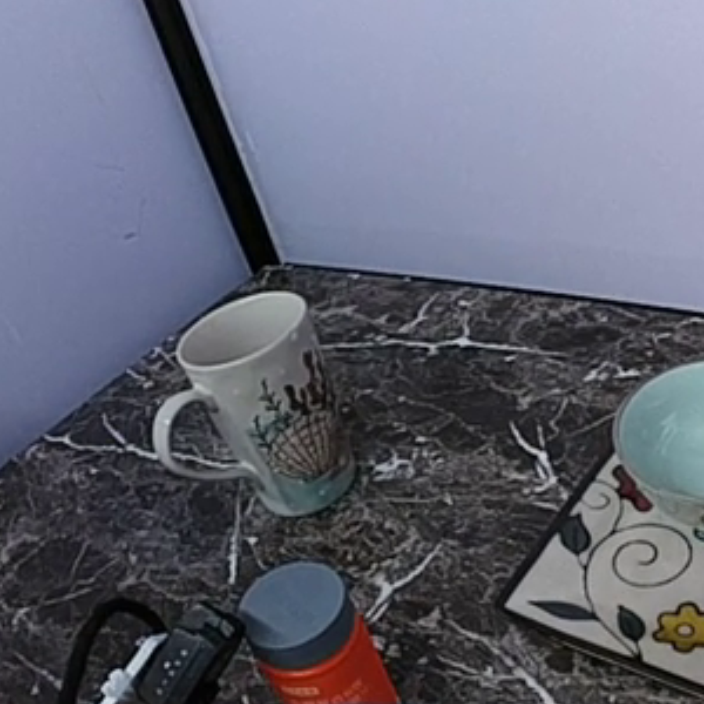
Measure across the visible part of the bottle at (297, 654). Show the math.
Actual size: about 5.0 cm
Edges: (262, 671), (362, 625)
Apparent size = sqrt((362 - 262)^2 + (671 - 625)^2) = 110 px
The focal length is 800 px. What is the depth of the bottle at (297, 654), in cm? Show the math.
Depth = focal length * actual size / apparent size = 800 * 5.0 / 110 = 36.4 cm
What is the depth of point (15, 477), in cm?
73.6
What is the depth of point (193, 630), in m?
0.319
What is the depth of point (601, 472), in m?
0.484
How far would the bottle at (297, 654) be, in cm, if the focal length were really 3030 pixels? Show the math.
Depth = focal length * actual size / apparent size = 3030 * 5.0 / 110 = 137.7 cm
